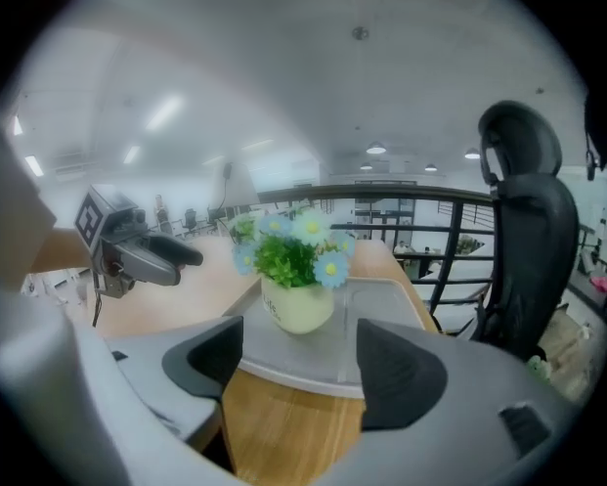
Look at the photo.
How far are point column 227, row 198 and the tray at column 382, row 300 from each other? Around 546 millimetres.
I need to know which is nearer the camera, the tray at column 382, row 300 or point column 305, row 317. It's point column 305, row 317.
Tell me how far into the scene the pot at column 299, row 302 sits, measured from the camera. Roughly 186 millimetres from the viewpoint.
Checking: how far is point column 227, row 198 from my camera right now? It's 469 millimetres away.
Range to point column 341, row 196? It's roughly 776 millimetres from the lens.
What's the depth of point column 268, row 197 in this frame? I'd say 891 millimetres.
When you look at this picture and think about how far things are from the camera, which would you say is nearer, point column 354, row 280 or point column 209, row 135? That's point column 354, row 280.
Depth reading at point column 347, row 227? 838 millimetres, roughly.
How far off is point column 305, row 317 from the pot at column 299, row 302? The distance is about 26 millimetres.
